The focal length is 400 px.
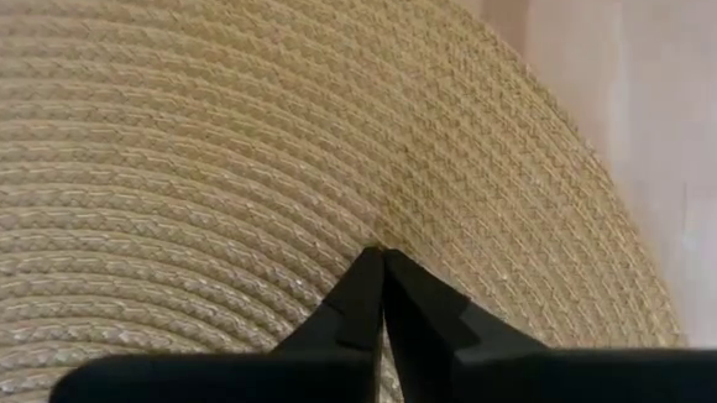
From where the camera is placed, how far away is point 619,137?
9.7 centimetres

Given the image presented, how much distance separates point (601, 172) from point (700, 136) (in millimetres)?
26

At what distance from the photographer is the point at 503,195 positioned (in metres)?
0.095

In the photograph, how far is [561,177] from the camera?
9.7 cm

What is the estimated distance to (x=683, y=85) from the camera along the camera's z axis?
0.098 metres

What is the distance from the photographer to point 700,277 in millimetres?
103

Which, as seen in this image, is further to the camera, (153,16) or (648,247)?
(648,247)

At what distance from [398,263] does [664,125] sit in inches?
2.84

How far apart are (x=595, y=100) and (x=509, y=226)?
3.5 cm

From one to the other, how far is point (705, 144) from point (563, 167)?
0.119ft

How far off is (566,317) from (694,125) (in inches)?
2.18

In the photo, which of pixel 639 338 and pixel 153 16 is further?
pixel 639 338

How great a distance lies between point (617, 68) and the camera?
95mm

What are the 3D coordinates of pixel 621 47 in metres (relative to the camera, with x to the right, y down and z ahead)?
(0.061, -0.036, 0.095)

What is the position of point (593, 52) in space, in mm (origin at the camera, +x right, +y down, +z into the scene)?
(54, -34, 94)

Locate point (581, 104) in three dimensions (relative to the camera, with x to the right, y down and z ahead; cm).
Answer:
(5.2, -2.3, 9.5)

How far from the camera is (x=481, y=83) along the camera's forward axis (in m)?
0.093

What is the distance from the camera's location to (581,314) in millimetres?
99

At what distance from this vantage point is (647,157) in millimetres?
98

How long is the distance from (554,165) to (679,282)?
4.6 centimetres
